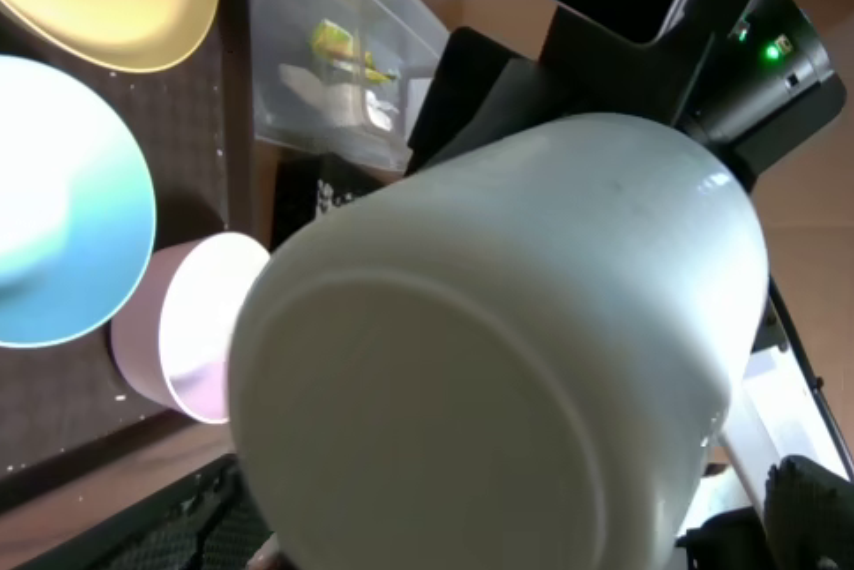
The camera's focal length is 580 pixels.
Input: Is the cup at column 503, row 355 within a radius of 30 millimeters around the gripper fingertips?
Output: No.
